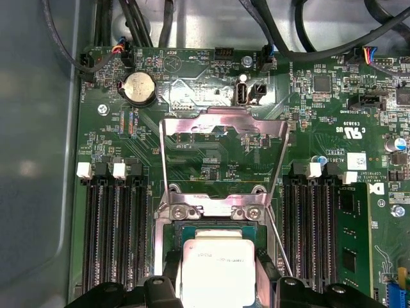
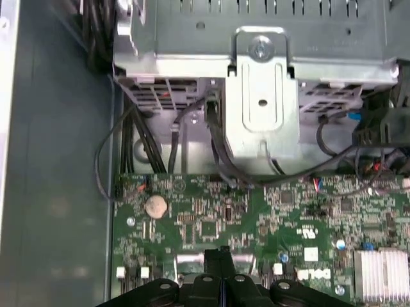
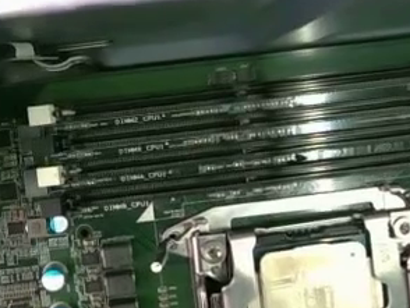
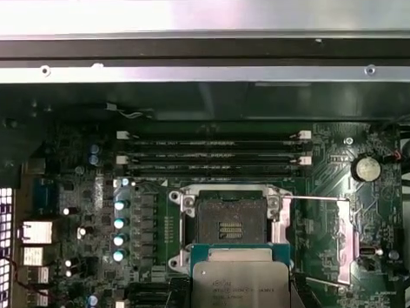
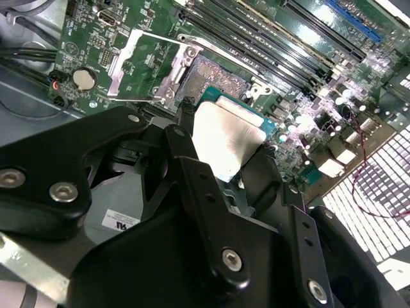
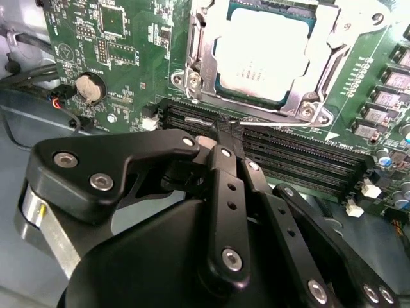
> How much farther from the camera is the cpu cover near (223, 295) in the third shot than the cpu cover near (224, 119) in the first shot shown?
35 millimeters
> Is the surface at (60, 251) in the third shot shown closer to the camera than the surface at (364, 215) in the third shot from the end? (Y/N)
Y
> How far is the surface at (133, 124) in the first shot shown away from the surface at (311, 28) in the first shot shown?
Around 150 millimeters
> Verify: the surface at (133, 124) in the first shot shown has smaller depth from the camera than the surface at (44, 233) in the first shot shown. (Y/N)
N
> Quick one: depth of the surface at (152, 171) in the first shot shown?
Around 163 millimeters
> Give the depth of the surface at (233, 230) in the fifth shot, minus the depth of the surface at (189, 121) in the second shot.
-188 millimeters
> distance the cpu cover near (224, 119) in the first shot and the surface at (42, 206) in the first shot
Around 115 millimeters
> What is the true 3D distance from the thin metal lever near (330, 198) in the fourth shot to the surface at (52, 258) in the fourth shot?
Around 232 millimeters
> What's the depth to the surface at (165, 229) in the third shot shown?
Around 201 millimeters
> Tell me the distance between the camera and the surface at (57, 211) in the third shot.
Around 175 millimeters
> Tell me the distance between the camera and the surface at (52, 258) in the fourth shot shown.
Around 282 millimeters
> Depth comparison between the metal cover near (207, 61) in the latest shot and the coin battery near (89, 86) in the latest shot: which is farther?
The coin battery
